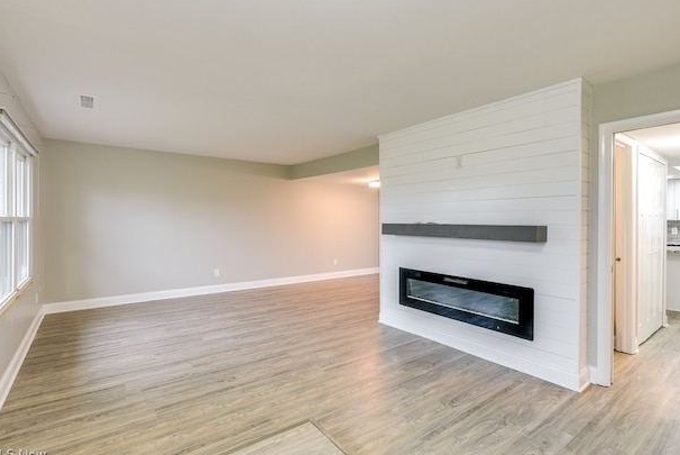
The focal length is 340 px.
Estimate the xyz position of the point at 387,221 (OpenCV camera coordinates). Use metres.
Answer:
(0.63, -0.08, 4.52)

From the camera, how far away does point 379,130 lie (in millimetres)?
4313

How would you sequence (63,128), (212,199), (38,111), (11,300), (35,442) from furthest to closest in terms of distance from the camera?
(212,199)
(63,128)
(38,111)
(11,300)
(35,442)

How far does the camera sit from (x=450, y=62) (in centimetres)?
247

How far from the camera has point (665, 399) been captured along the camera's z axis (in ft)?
8.55

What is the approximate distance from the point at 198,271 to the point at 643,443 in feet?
20.1

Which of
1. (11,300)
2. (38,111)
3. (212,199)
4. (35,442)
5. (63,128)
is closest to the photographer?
(35,442)

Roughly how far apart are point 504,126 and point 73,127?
5.05 m

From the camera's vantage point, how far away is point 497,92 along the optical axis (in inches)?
119

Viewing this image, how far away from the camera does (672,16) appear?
73.8 inches

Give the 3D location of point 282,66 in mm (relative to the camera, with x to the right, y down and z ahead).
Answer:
(-427, -1190, 2545)

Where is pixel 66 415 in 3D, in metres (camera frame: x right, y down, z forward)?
(-1.91, 1.31, 2.42)

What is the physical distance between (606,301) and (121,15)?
394cm

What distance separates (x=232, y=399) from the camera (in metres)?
2.64

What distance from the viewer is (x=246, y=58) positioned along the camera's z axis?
2428 mm

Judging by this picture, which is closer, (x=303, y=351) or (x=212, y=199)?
(x=303, y=351)

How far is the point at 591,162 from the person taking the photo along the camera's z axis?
2.84 meters

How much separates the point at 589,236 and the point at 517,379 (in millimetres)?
1359

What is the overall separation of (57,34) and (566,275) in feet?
13.1

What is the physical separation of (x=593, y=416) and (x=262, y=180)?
19.9 ft

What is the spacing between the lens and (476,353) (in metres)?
3.48

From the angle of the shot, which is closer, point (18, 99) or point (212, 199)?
point (18, 99)

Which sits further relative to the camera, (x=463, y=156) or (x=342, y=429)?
(x=463, y=156)
